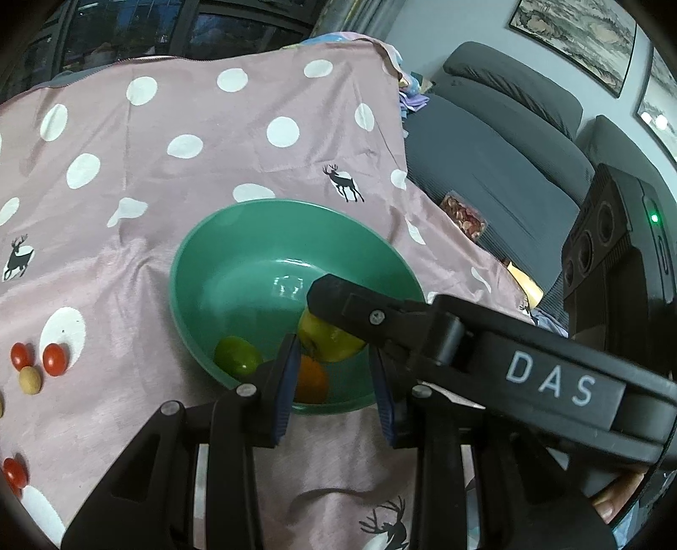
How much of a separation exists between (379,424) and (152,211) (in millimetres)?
343

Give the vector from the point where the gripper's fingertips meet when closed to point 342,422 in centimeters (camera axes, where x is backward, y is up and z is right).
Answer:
(-6.2, -8.6, 0.3)

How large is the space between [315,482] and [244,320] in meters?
0.155

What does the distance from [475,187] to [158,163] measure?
0.689 metres

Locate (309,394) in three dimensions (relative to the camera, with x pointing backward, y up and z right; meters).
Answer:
(-0.170, -0.083, -0.021)

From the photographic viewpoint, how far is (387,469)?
170mm

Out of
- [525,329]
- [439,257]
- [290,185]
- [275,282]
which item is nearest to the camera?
[525,329]

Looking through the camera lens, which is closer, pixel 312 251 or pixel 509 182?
pixel 312 251

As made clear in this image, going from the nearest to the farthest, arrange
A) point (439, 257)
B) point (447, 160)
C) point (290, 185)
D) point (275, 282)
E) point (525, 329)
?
point (525, 329) → point (275, 282) → point (290, 185) → point (439, 257) → point (447, 160)

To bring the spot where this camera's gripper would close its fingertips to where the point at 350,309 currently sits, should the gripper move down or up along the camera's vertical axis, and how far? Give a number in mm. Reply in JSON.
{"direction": "up", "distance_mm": 24}

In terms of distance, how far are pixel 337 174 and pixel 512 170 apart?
20.01 inches

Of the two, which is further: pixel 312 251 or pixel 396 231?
pixel 396 231

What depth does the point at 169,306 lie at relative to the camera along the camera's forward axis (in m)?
0.180

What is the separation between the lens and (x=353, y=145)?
508 mm

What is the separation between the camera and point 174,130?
1.145 feet

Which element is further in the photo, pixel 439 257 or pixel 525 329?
pixel 439 257

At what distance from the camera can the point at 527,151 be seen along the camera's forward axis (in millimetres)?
578

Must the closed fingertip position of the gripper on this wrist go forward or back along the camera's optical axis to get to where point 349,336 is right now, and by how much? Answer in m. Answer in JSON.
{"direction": "back", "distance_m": 0.021}

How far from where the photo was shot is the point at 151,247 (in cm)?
20.6

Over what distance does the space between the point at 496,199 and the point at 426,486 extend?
0.686 m

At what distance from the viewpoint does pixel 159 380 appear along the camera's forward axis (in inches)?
5.77

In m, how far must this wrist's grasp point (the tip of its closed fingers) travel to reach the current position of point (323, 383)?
0.065

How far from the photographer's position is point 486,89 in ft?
2.051

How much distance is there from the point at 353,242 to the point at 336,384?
14.5 cm

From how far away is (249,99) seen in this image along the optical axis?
417mm

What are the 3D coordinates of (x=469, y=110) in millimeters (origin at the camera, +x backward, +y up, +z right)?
(-652, 556, 434)

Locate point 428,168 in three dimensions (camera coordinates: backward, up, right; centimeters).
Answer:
(-59.6, 27.9, 22.7)
